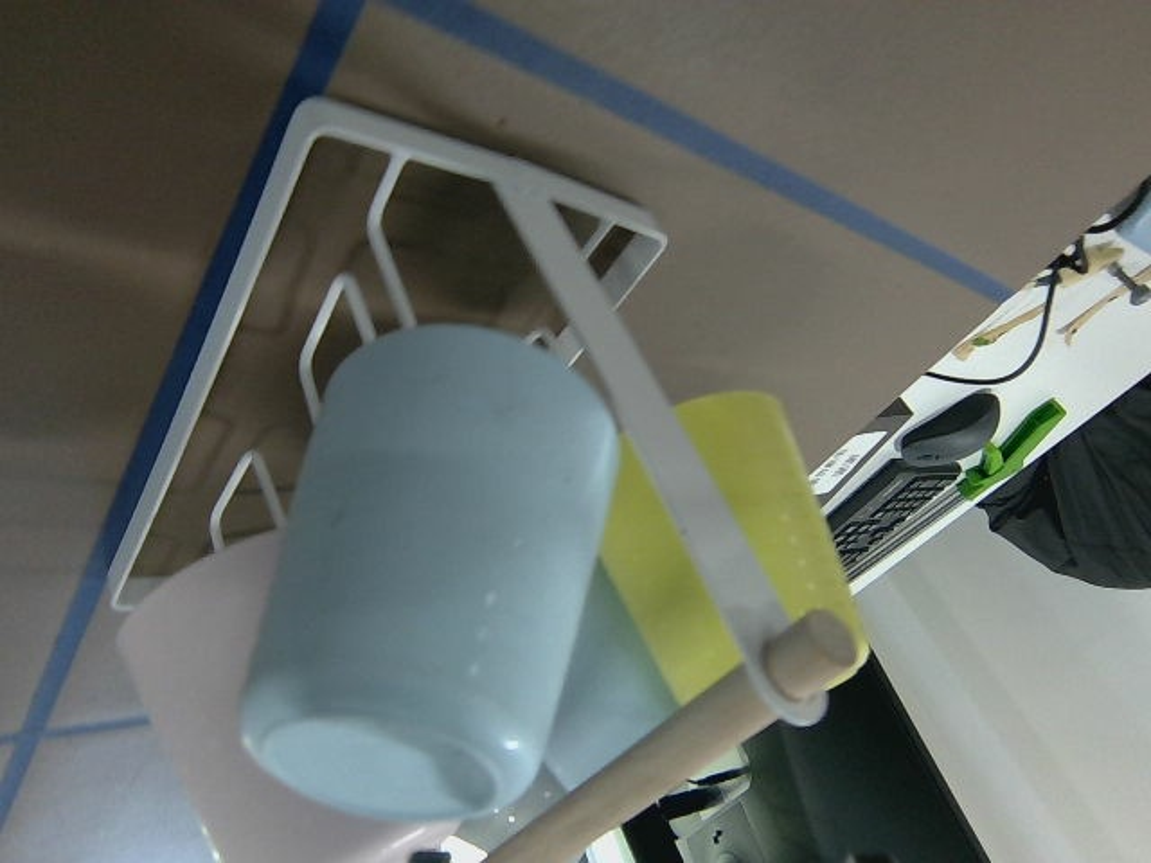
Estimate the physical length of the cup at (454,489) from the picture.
103 mm
